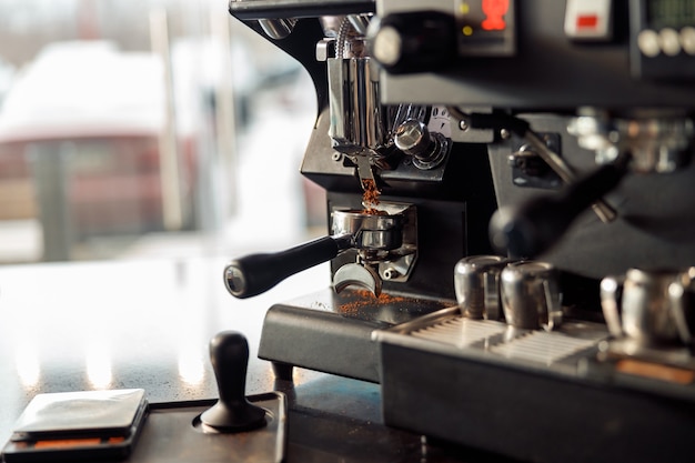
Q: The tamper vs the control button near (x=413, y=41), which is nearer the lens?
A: The control button.
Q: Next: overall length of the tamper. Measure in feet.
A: About 0.3 feet.
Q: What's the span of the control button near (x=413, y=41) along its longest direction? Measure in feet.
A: About 0.2 feet.
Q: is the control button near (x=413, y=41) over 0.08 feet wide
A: Yep.
